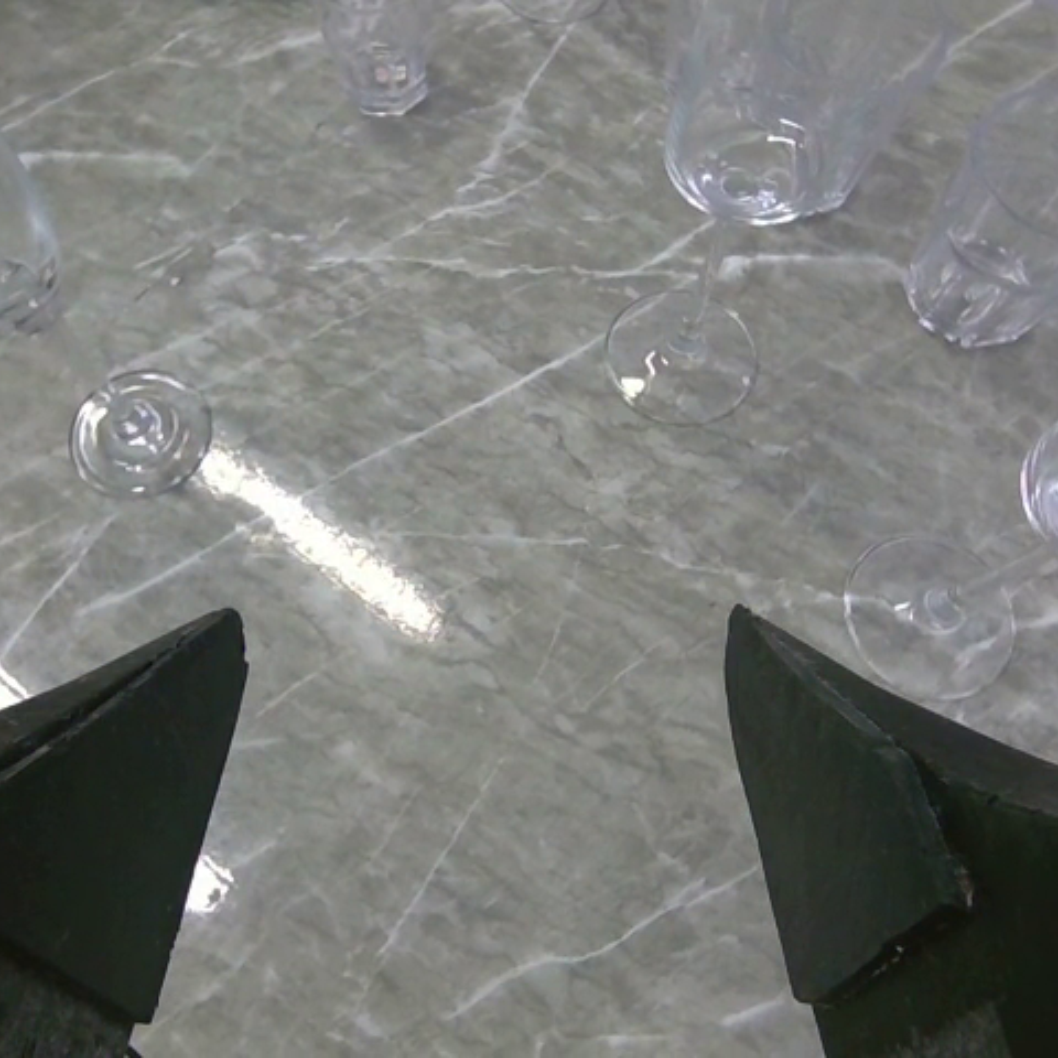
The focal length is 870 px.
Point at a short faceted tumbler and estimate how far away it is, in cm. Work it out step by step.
Pixel: (378, 38)
Opposite edges: (336, 58), (426, 58)
Apparent size = 426 - 336 = 90 px
Actual size ≈ 4.8 cm
Depth = focal length * actual size / apparent size = 870 * 4.8 / 90 = 46.4 cm
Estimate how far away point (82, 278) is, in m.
0.438
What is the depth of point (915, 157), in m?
0.466
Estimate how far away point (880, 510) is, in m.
0.395
